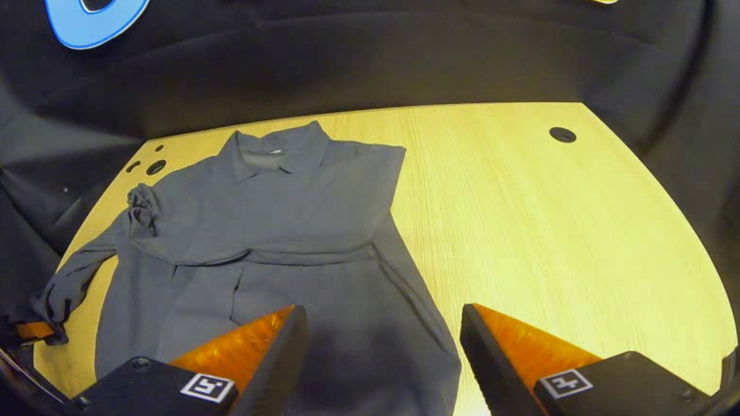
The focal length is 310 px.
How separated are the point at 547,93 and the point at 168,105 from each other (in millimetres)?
859

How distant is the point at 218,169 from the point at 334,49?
1.055 feet

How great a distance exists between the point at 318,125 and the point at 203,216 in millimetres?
295

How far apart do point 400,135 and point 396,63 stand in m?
0.156

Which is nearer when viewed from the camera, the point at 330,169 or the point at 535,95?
the point at 330,169

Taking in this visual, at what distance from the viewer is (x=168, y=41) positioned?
1.253ft

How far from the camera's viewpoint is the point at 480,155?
0.505 metres

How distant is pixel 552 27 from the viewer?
0.406 m

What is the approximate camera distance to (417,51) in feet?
1.553

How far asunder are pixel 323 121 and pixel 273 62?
18.7 centimetres

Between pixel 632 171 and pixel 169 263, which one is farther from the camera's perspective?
pixel 632 171

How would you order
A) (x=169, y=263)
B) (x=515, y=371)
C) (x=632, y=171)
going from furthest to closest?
(x=632, y=171) → (x=169, y=263) → (x=515, y=371)

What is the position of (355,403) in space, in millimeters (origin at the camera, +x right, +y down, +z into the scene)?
(-16, 212, 238)

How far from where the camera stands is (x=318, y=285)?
1.149 feet

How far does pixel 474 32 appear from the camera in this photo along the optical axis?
43.2 centimetres

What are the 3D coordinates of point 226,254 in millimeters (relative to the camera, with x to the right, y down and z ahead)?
(-181, 70, 356)

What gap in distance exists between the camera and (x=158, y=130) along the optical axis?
24.46 inches

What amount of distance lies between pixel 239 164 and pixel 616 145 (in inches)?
29.93

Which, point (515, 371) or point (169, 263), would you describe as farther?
point (169, 263)

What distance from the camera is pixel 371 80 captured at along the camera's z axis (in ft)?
1.771

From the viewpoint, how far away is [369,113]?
0.637m

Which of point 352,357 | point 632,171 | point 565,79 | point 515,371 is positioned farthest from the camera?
point 565,79

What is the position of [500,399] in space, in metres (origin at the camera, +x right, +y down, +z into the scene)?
(0.044, 0.078, 0.081)
